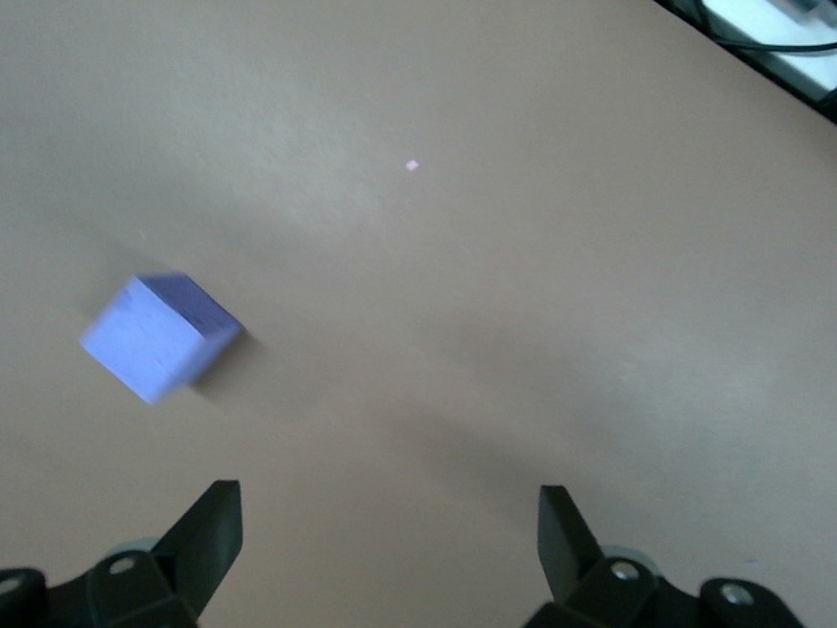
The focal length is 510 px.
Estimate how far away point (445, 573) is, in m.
0.40
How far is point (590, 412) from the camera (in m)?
0.38
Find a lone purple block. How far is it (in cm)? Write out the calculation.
Pixel: (160, 336)
Edges: (119, 380), (201, 289)
Apparent size = √((201 - 119)² + (380 - 289)²) = 122 px
Actual size ≈ 8.2 cm
Depth = focal length · actual size / apparent size = 510 · 8.2 / 122 = 34.3 cm
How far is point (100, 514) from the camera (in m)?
0.40
